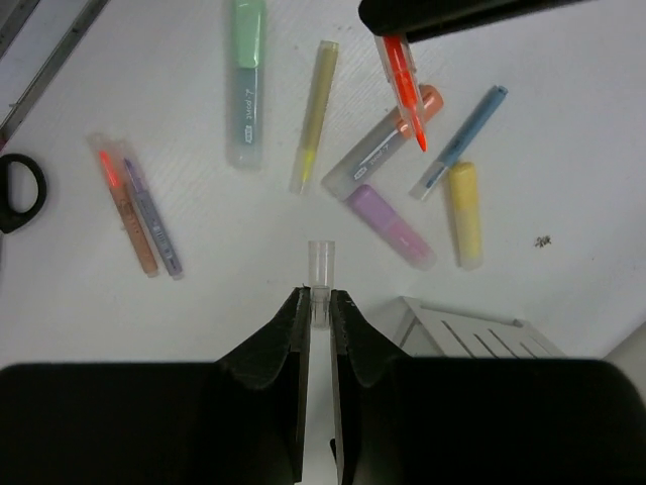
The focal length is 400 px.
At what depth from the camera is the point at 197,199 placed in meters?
0.318

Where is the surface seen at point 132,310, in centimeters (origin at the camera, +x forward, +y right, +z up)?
(34.4, -16.2, -6.1)

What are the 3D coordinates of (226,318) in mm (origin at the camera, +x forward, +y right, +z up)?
(373, -87, -73)

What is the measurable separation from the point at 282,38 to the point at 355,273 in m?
0.214

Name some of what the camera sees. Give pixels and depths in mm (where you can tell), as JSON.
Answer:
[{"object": "blue pen", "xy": [459, 141], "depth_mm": 348}, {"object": "green marker", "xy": [245, 81], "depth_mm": 280}, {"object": "small clear cap", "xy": [321, 263]}]

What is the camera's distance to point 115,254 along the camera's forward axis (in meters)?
0.319

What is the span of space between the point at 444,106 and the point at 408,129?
1.85 inches

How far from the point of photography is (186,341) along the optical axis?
371mm

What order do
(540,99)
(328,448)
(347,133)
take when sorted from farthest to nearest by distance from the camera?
(328,448), (540,99), (347,133)

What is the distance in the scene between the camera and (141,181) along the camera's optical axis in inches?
11.85

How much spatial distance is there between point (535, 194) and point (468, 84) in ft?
0.474

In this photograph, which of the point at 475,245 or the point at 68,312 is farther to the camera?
the point at 475,245

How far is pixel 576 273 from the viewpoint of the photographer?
1.542ft

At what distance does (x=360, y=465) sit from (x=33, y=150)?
0.310 m

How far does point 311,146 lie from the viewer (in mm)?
315

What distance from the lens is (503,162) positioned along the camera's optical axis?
1.238 ft

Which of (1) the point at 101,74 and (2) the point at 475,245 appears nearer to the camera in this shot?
(1) the point at 101,74

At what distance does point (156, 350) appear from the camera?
36.7 centimetres
